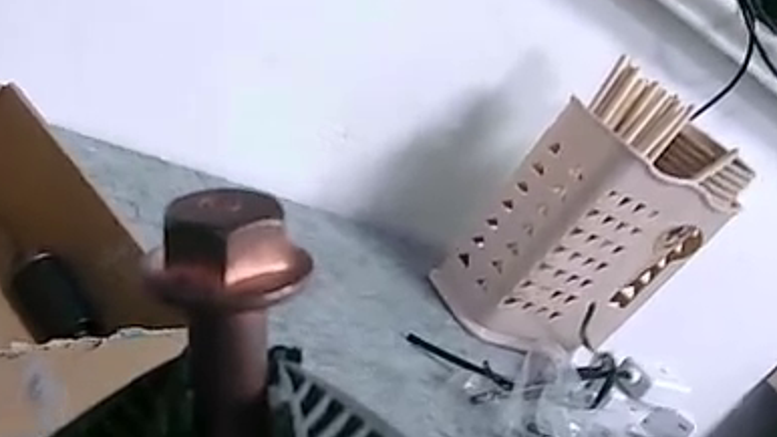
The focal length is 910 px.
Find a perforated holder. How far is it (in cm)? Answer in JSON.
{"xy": [588, 226], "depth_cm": 57.1}
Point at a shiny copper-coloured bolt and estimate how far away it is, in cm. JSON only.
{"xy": [230, 262], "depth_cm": 11.9}
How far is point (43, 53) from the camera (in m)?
0.485
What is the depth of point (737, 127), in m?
0.760
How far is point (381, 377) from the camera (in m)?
0.488
